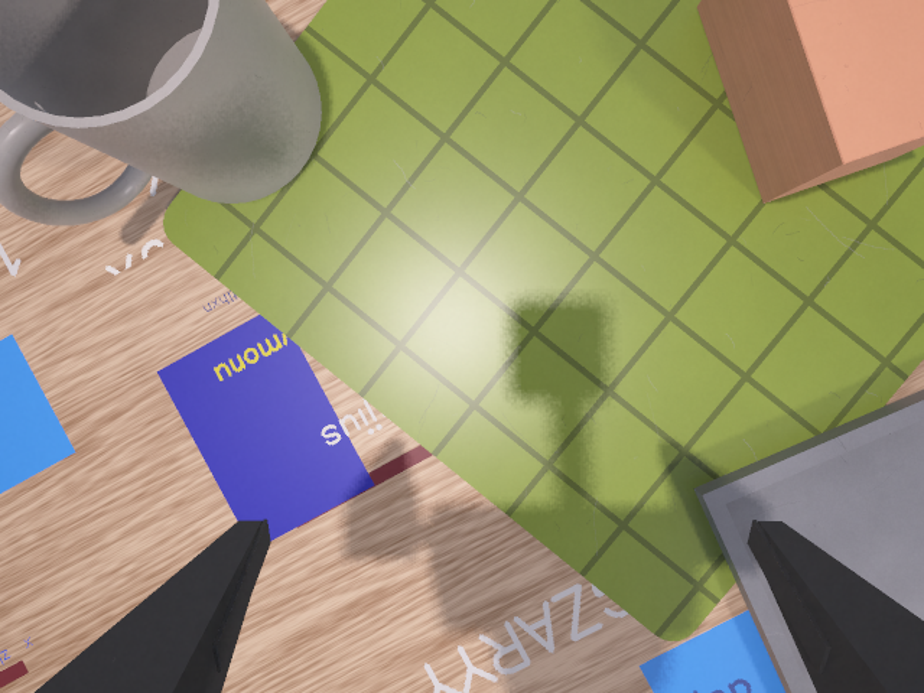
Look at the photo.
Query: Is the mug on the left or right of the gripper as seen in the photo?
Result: left
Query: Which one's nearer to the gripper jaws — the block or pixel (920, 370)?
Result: block
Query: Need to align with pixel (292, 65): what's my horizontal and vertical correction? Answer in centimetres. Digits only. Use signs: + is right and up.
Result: (-7.7, 8.8)
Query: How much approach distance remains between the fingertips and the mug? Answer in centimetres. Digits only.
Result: 10.6
